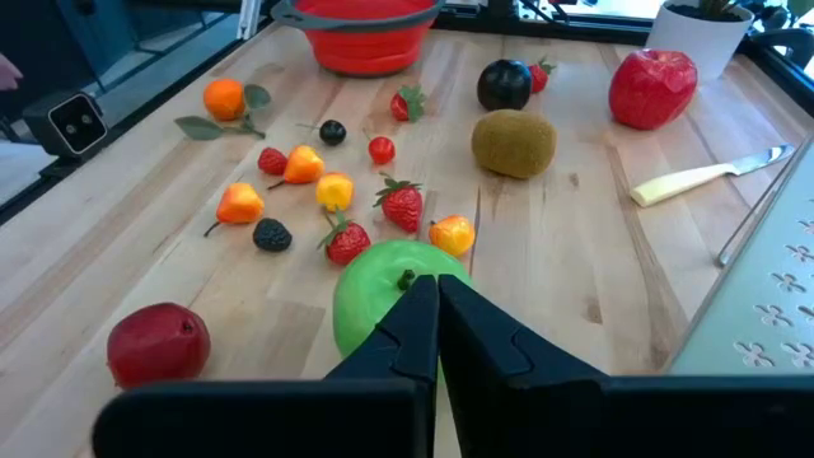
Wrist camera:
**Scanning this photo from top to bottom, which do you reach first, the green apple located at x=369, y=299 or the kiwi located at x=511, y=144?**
the kiwi

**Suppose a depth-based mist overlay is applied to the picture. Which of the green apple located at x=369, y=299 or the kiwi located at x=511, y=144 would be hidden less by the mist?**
the green apple

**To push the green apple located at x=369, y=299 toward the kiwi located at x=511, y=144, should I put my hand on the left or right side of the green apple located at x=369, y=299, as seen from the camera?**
left

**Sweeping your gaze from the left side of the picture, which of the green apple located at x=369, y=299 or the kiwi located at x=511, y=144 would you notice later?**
the kiwi

